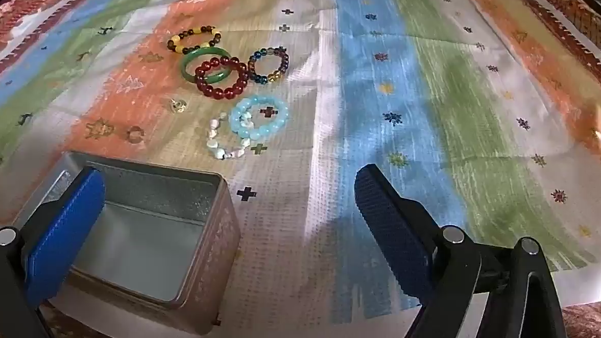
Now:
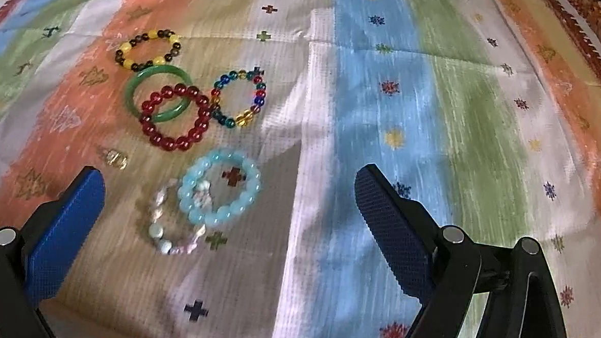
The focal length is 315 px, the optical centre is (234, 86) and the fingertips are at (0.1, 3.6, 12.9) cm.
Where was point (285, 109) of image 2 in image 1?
[303, 70]
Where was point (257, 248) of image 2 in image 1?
[290, 150]
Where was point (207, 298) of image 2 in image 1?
[255, 185]
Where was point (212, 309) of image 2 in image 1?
[259, 191]
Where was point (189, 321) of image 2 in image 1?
[241, 201]
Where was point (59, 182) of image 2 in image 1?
[127, 124]
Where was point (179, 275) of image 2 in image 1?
[232, 171]
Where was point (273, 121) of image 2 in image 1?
[296, 77]
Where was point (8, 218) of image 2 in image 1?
[79, 151]
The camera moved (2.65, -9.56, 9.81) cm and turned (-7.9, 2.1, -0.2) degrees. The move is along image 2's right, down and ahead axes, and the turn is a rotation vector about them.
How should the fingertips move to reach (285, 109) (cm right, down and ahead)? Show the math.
Match in image 1: (303, 70)
Lens distortion: small
Without the rotation = (303, 70) rotated by (7.9, -2.1, 0.2) degrees = (292, 26)
Shift in y = 26 - 109 = -83 px
Pixels from centre = 26 - 86 = -60 px
Depth = (focal length · move down - pixels from centre · move ahead) / shift = (315 · (-9.56) - (-60) · 9.81) / (-83) = (-3011.4 - (-588.6)) / (-83) = -2422.8 / (-83) = 29.2 cm
Right of the camera = (x - centre x) · depth / focal length = (285 - 234) · 29.2 / 315 = 4.7 cm
Down from the camera = (y - centre y) · depth / focal length = (109 - 86) · 29.2 / 315 = 2.1 cm
From the fingertips = (right, down, depth) - fingertips = (4.7, 2.1, 29.2) - (0.1, 3.6, 12.9) = (4.6, -1.5, 16.3) cm
Is that point where the fingertips would close? no
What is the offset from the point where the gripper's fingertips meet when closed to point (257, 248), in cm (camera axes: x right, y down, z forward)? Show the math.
Match in image 1: (290, 150)
Lens distortion: too large to triangulate
Depth by eye ≈ 20.3 cm
Right of the camera ≈ 1.6 cm
Down from the camera ≈ 11.6 cm
From the fingertips = (right, down, depth) - fingertips = (1.6, 11.6, 20.3) - (0.1, 3.6, 12.9) = (1.5, 8.0, 7.4) cm
Is that point where the fingertips would close? no
